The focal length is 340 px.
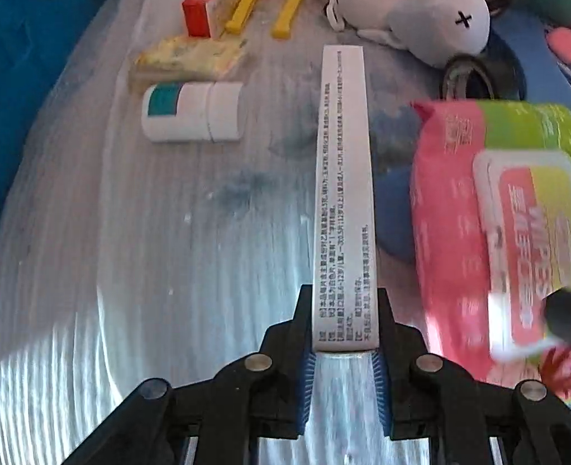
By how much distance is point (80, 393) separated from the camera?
0.16m

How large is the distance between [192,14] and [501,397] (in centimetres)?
27.6

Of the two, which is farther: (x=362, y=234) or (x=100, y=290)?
(x=100, y=290)

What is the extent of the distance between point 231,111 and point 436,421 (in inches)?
6.80

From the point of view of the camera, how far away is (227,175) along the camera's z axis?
202 millimetres

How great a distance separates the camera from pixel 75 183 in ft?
0.68

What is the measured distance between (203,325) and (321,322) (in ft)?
0.31

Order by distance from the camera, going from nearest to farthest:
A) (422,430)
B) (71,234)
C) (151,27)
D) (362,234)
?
(422,430) < (362,234) < (71,234) < (151,27)

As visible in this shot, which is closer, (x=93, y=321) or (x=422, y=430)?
(x=422, y=430)

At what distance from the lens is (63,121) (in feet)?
0.76

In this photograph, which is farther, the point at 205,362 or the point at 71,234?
the point at 71,234

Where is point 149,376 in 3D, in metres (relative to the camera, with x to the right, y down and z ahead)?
(-0.074, 0.076, 0.161)

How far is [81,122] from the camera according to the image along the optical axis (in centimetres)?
22.9

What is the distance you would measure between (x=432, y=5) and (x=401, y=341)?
18.9cm

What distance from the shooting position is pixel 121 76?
0.803 feet

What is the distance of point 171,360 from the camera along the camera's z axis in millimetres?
163

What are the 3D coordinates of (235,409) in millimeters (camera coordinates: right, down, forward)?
(-12, 38, 67)

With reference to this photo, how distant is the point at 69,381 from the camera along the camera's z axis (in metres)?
0.16

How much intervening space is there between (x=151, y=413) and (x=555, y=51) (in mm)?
313

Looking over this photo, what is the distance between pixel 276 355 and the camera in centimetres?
8.7

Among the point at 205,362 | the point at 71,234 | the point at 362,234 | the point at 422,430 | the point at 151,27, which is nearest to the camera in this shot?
the point at 422,430

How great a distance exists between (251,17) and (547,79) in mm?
241

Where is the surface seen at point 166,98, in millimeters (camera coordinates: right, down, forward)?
(-71, -75, 180)
